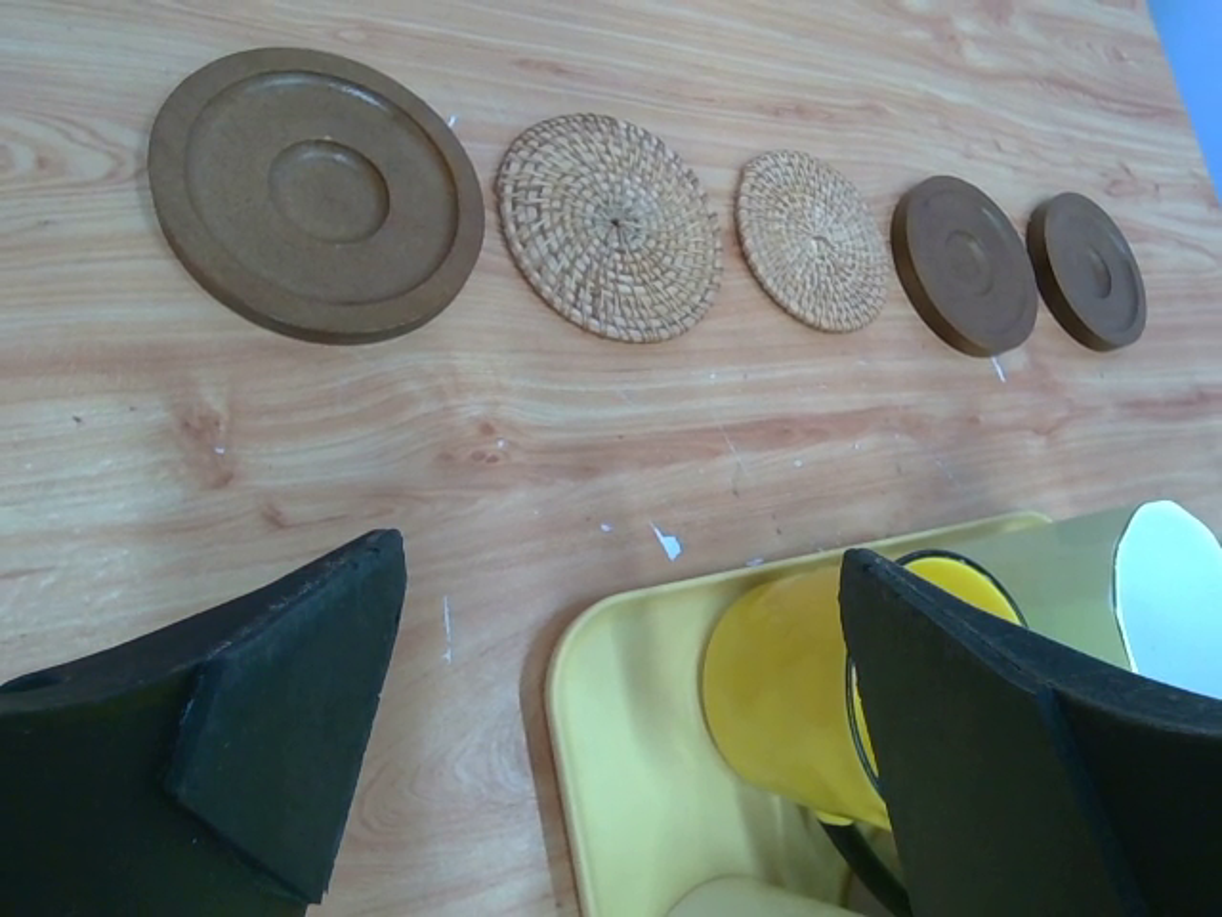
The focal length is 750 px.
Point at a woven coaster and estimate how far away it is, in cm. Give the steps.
Position in the image: (608, 224)
Endpoints: (555, 119), (666, 339)
Size in pixels = sqrt((666 - 555)^2 + (339 - 119)^2) = 246 px
Physical size: about 10.6 cm
Distance from the camera = focal length * physical size / size in pixels = 750 * 10.6 / 246 = 32.3 cm
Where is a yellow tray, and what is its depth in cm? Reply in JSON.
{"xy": [663, 822], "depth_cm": 26.4}
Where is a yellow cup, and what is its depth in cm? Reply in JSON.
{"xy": [778, 682], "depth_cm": 24.1}
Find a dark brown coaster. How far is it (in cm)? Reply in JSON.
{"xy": [319, 201], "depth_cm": 25.9}
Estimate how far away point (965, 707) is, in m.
0.094
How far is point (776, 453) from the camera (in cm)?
33.4
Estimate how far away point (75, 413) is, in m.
0.215
